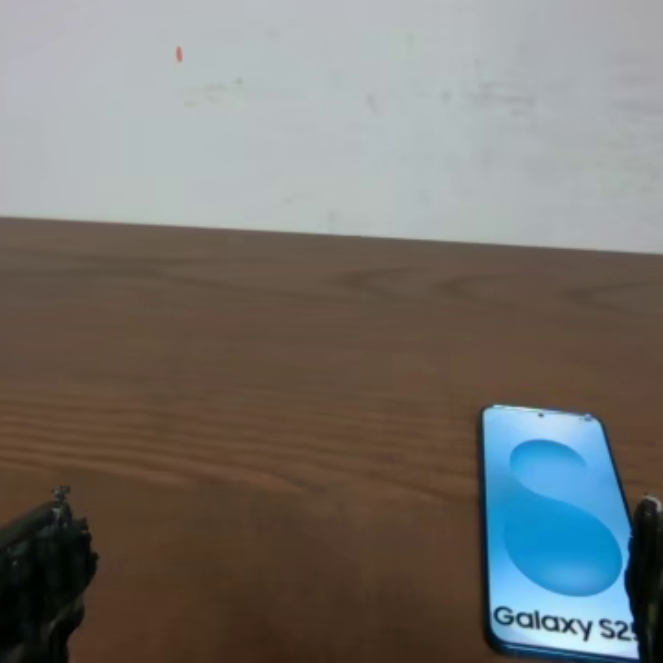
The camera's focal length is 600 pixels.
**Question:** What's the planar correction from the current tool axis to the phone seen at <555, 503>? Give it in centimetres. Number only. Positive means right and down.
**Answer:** (9.8, 14.2)

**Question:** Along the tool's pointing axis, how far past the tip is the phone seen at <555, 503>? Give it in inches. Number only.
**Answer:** 6.5

